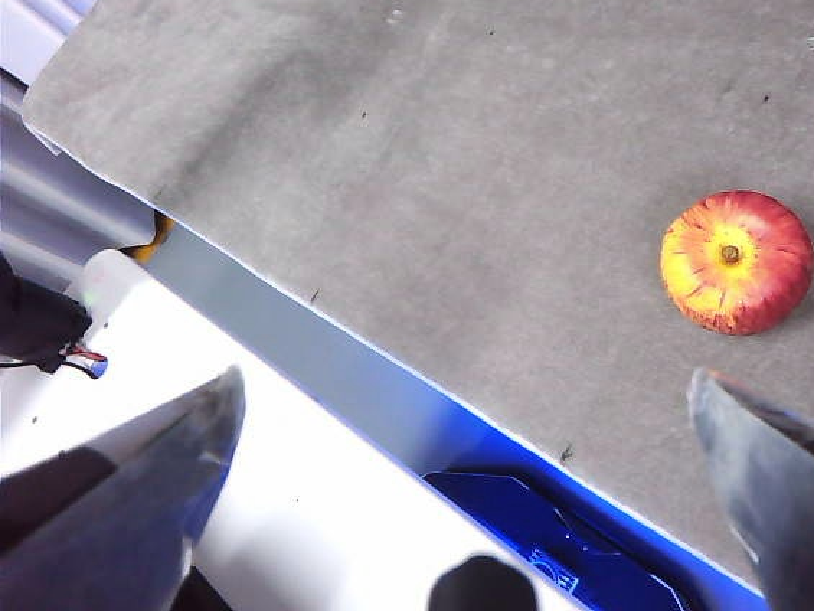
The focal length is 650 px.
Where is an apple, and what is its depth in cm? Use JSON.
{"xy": [738, 251], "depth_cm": 31.1}
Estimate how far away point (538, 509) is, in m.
1.006
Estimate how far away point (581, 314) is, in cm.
39.4
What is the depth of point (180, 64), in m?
0.671
